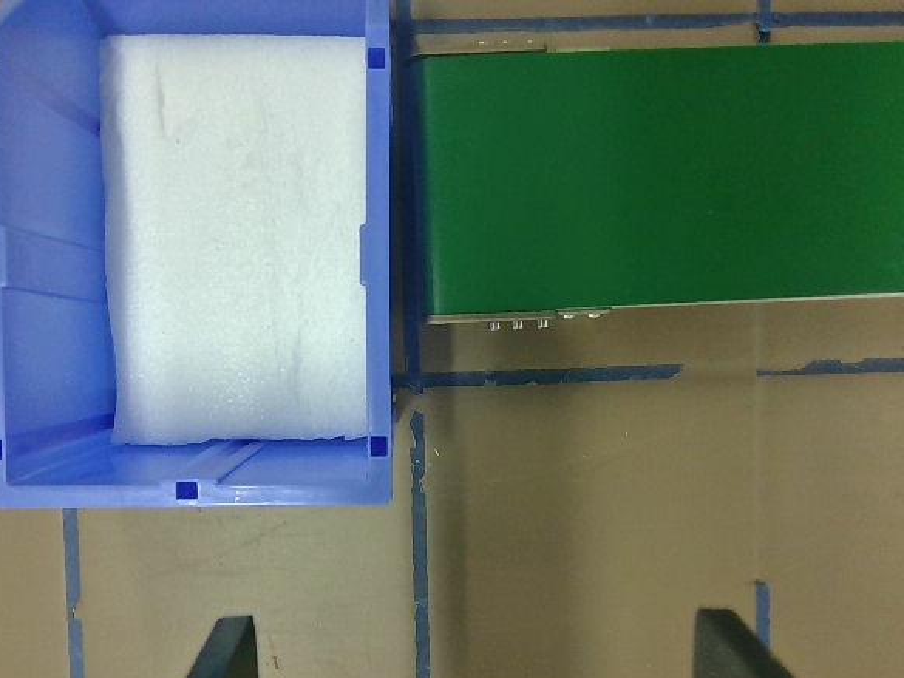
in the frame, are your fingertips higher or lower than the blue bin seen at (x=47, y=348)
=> lower
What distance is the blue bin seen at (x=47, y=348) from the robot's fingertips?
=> 32.4 centimeters
